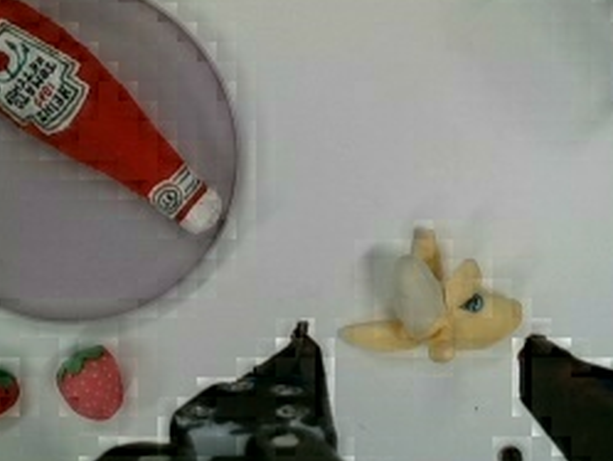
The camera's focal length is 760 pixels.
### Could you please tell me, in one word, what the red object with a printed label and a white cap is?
Bottle

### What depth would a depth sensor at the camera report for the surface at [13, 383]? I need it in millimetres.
As far as I can tell, the surface at [13, 383] is 558 mm from the camera.

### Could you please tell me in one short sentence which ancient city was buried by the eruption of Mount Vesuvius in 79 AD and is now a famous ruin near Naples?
Pompeii was buried by the eruption of Mount Vesuvius in 79 AD.

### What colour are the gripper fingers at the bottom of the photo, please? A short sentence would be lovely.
The gripper fingers are black.

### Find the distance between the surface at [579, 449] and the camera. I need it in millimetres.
The surface at [579, 449] is at a depth of 155 mm.

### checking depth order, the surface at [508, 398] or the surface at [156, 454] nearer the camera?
Depth-wise, of the surface at [508, 398] and the surface at [156, 454], the nearer is the surface at [156, 454].

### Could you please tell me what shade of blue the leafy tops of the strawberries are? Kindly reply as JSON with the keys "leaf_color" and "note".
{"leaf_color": "green", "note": "The leafy tops of the strawberries are green, not blue."}

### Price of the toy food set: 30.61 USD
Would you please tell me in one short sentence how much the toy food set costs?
The toy food set costs 30.61 USD.

